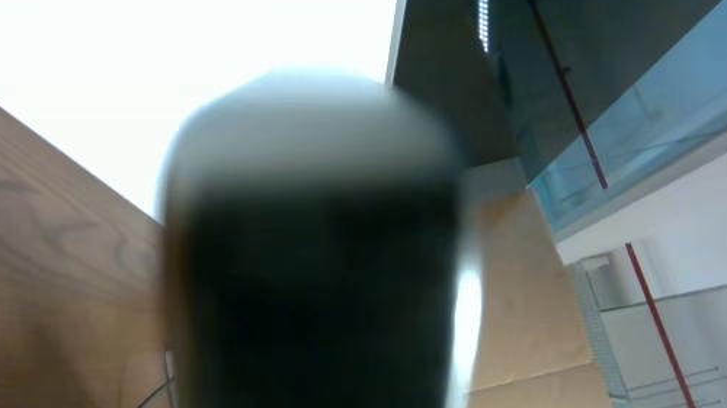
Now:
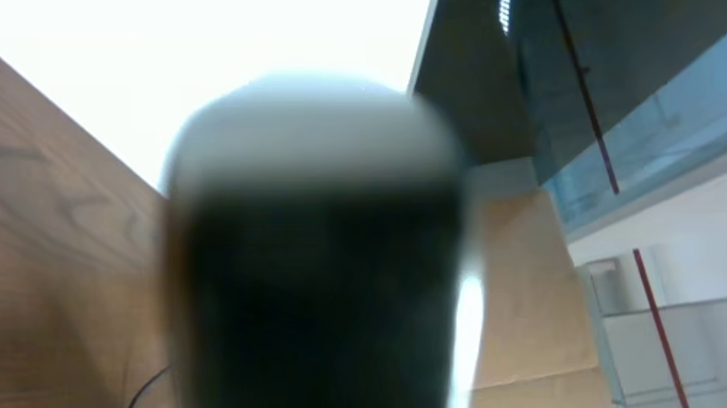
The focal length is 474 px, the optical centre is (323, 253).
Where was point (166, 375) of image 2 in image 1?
[162, 393]
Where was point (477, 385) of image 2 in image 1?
[475, 387]
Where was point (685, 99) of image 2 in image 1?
[665, 93]
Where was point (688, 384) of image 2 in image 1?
[689, 374]
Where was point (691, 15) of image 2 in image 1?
[665, 11]
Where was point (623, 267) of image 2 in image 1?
[616, 262]
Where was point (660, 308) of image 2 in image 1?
[656, 300]
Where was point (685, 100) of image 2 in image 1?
[665, 94]
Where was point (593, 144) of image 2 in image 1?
[576, 141]
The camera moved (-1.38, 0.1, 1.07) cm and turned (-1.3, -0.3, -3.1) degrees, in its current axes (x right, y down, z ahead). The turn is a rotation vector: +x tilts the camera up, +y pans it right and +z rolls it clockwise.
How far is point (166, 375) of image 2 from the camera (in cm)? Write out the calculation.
In image 1: (162, 393)
Lens distortion: small
Corrected for the turn = (162, 393) rotated by (1.3, 0.3, 3.1) degrees = (159, 372)
Disparity in x = 159 - 166 = -7 px, too small to triangulate
Depth ≈ 62.2 cm
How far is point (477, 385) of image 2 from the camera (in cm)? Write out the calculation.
In image 1: (475, 387)
Lens distortion: small
Corrected for the turn = (475, 387) rotated by (1.3, 0.3, 3.1) degrees = (470, 384)
Disparity in x = 470 - 477 = -7 px, too small to triangulate
Depth ≈ 104.2 cm
